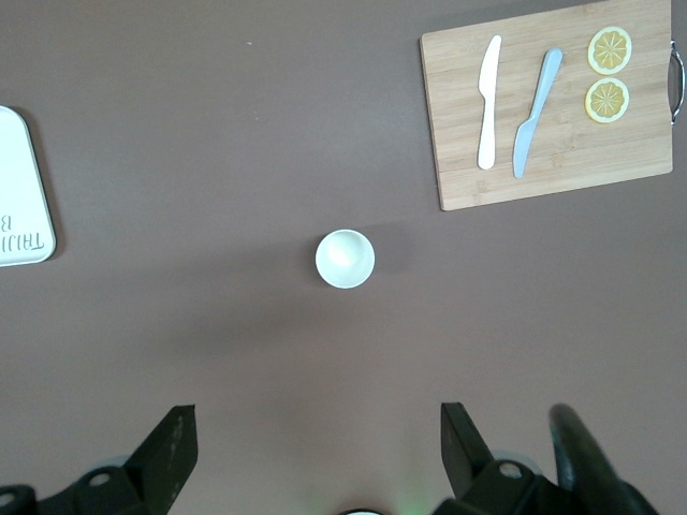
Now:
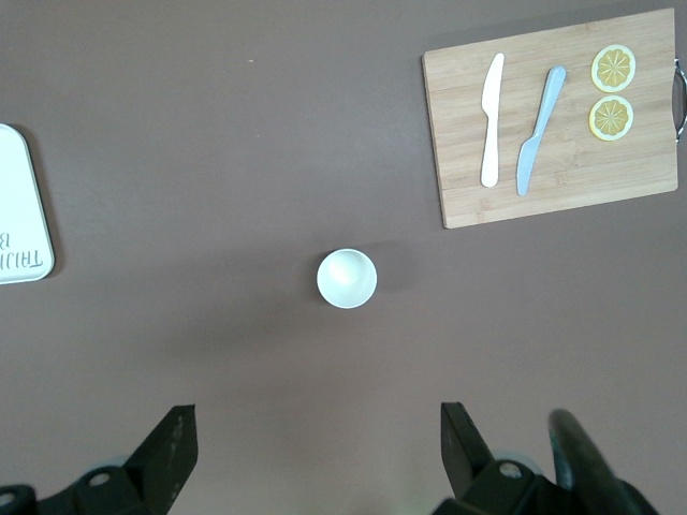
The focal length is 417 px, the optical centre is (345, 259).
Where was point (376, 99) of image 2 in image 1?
[374, 81]
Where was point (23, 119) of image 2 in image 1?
[23, 102]
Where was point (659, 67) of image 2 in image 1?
[655, 49]
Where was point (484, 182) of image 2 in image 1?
[481, 165]
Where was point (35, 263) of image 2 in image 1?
[37, 245]
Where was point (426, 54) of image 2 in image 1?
[424, 36]
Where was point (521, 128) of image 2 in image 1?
[517, 110]
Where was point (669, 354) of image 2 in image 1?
[663, 335]
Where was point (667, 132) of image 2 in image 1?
[662, 114]
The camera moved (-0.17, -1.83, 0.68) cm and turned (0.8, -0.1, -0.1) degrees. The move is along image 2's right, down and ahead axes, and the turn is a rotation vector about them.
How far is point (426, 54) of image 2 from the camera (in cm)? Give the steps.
Same point in image 1: (424, 36)
Lens distortion: small
With the camera's turn undone = (424, 36) rotated by (-0.8, 0.1, 0.1) degrees = (425, 43)
Shift in y = 43 − 54 = -11 px
Pixels from centre = 43 − 259 = -216 px
Depth = (focal length × move down − pixels from centre × move ahead) ÷ shift = (417 × (-1.83) − (-216) × 0.68) ÷ (-11) = (-763.11 − (-146.88)) ÷ (-11) = -616.23 ÷ (-11) = 56.0 cm
